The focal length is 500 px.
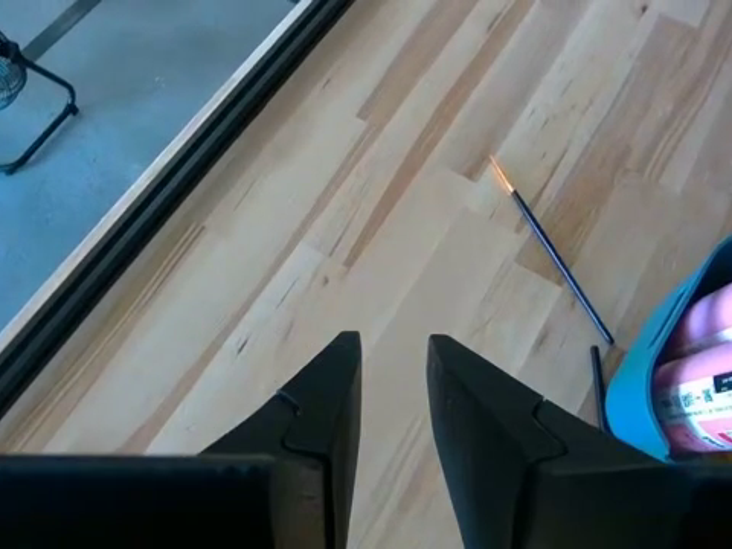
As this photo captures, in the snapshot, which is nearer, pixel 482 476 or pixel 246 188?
pixel 482 476

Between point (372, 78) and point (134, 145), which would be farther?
point (134, 145)

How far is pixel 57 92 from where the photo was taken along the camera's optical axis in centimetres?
148.9

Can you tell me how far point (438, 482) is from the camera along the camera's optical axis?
0.304m

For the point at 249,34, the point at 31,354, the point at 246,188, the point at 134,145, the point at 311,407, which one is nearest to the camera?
the point at 311,407

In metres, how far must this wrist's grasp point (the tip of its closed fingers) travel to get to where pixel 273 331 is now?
0.240

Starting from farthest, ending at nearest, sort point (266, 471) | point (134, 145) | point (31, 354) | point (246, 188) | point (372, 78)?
point (134, 145) > point (372, 78) > point (246, 188) > point (31, 354) > point (266, 471)

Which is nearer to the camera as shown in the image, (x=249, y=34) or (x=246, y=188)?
(x=246, y=188)

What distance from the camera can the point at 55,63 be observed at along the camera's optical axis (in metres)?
1.533

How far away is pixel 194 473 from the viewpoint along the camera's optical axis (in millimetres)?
34

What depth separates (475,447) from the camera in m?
0.075

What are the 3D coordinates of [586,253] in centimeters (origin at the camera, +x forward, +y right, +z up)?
(36.1, 15.9, 1.5)

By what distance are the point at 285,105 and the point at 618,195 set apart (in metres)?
0.271

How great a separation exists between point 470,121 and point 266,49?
0.180 metres

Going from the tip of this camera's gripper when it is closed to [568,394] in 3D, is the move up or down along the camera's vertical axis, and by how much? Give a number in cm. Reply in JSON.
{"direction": "down", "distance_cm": 5.8}

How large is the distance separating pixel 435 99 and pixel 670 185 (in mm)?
193

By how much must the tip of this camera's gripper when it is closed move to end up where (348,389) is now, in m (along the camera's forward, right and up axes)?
(-0.032, -0.009, 0.002)

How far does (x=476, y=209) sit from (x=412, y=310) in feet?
0.308

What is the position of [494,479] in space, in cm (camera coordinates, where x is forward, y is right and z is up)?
(6.9, 1.8, -2.9)

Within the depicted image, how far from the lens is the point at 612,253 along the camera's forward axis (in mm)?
361

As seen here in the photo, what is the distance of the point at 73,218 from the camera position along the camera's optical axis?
1.330 metres

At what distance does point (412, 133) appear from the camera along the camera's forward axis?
1.308ft

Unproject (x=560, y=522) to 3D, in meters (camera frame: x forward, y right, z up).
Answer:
(0.053, 0.021, -0.026)

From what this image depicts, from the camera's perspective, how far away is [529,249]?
362 mm

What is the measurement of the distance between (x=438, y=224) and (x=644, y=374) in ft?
0.558

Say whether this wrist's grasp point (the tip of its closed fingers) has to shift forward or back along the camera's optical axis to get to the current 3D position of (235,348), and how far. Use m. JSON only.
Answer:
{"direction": "forward", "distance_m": 0.224}
